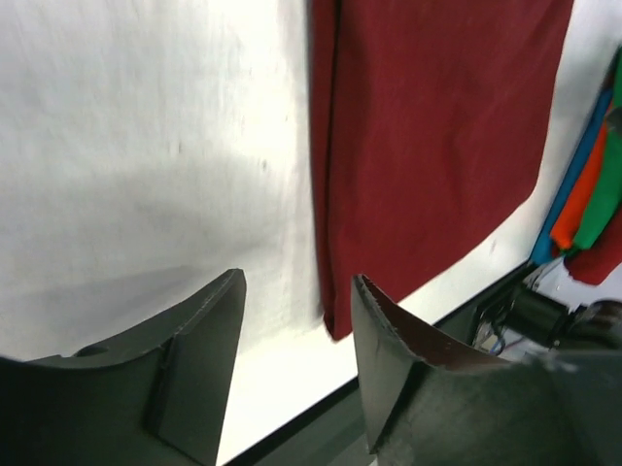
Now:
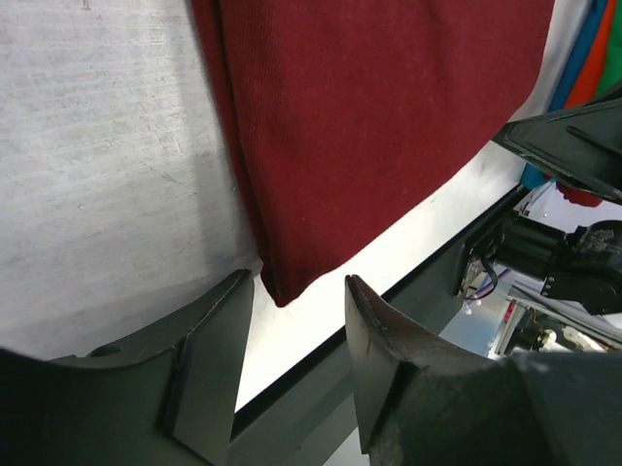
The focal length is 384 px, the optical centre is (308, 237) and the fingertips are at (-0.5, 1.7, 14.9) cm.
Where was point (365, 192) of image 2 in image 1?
[398, 268]
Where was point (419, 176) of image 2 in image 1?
[437, 257]
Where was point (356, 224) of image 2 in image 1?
[389, 290]
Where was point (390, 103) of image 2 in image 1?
[418, 212]
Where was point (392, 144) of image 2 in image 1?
[419, 236]
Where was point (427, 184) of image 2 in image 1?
[443, 263]
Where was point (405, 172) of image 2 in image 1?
[427, 255]
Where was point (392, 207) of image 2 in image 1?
[417, 277]
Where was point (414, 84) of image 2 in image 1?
[437, 197]
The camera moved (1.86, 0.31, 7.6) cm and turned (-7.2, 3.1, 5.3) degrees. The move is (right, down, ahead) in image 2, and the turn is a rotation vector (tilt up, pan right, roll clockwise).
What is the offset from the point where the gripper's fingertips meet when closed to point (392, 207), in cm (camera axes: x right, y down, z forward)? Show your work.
Match in image 1: (417, 277)
Lens distortion: small, but the point shifts too little to triangulate reliably
Depth: about 19.3 cm
Right of the camera = (x - centre x) * depth / focal length = (392 - 308) * 19.3 / 384 = 4.2 cm
Down from the camera = (y - centre y) * depth / focal length = (207 - 237) * 19.3 / 384 = -1.5 cm
Offset = (right, down, depth) - fingertips = (4.2, -1.5, 19.3) - (-0.5, 1.7, 14.9) = (4.7, -3.2, 4.4) cm
Between the fingers? no
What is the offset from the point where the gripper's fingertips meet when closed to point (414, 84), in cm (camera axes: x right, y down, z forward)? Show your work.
Match in image 1: (437, 197)
Lens distortion: small
Without the rotation = (437, 197) rotated by (7.2, -3.1, -5.3) degrees = (410, 137)
Disparity in y = 137 - 84 = 53 px
Pixels from centre = 137 - 237 = -100 px
Depth = (focal length * move down - pixels from centre * move ahead) / disparity = (384 * 0.31 - (-100) * 7.6) / 53 = (119.04 - (-760)) / 53 = 879.04 / 53 = 16.6 cm
Right of the camera = (x - centre x) * depth / focal length = (414 - 308) * 16.6 / 384 = 4.6 cm
Down from the camera = (y - centre y) * depth / focal length = (84 - 237) * 16.6 / 384 = -6.6 cm
Offset = (right, down, depth) - fingertips = (4.6, -6.6, 16.6) - (-0.5, 1.7, 14.9) = (5.1, -8.3, 1.7) cm
Between the fingers? no
